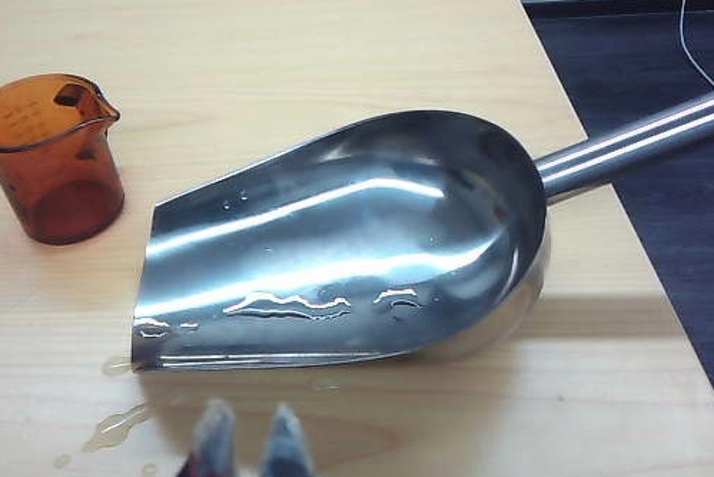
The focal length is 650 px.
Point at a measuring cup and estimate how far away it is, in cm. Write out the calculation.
Pixel: (62, 155)
Endpoints: (12, 82), (107, 225)
Span in pixels = sqrt((107 - 12)**2 + (225 - 82)**2) = 172 px
Real span ~ 8.0 cm
Distance from the camera = focal length * real span / span in pixels = 650 * 8.0 / 172 = 30.2 cm
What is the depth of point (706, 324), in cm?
113.2
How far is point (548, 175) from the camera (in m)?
0.246
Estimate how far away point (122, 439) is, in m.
0.236
